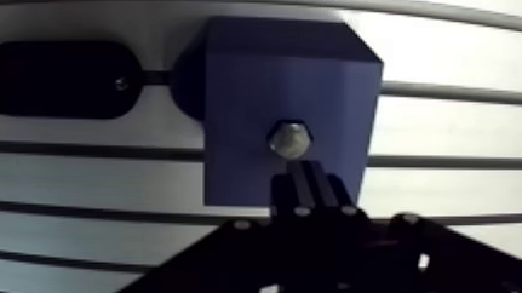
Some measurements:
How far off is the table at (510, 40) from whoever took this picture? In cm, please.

about 24 cm

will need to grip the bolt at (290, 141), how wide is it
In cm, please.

about 2 cm

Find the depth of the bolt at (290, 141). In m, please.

about 0.20 m

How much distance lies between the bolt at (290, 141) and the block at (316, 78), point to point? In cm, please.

about 3 cm

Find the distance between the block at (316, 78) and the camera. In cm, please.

about 19 cm

